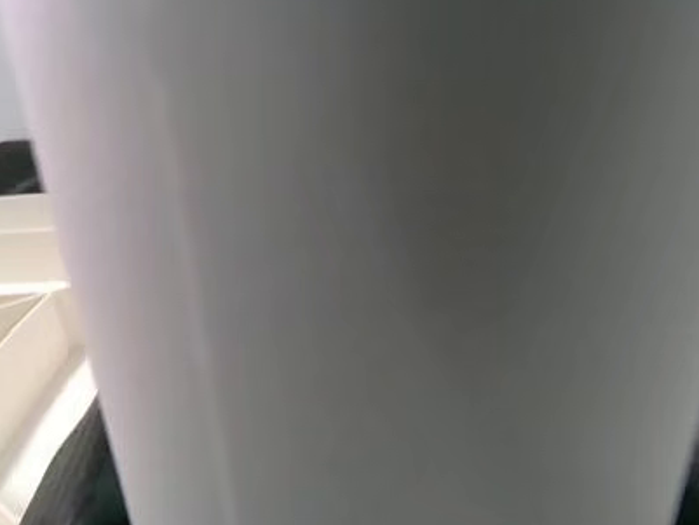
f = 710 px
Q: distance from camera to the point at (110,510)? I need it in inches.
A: approximately 2.5 inches
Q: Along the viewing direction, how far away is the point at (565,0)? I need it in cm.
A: approximately 4.2 centimeters
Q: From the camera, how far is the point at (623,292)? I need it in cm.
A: approximately 5.3 centimeters
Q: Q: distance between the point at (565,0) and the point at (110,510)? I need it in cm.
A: approximately 5.5 centimeters
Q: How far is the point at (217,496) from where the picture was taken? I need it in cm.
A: approximately 5.8 centimeters
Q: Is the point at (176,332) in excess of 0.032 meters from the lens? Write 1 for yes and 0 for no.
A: 1
